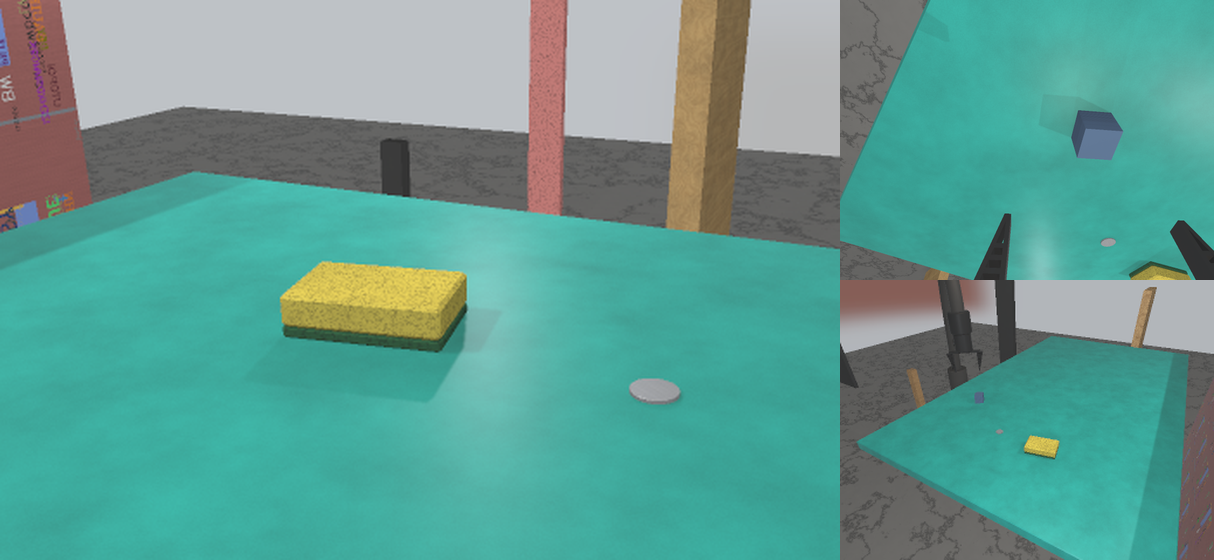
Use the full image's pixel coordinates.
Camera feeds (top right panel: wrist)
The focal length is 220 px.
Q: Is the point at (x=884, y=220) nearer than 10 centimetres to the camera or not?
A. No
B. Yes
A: A. No
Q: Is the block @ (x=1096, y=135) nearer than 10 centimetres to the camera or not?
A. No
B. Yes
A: A. No
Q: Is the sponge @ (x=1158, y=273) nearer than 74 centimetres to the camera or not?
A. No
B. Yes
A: B. Yes
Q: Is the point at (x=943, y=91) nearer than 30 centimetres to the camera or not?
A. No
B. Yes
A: B. Yes
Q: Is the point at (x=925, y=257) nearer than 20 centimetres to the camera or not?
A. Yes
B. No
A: B. No
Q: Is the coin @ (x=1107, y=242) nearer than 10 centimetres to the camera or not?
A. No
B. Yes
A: A. No
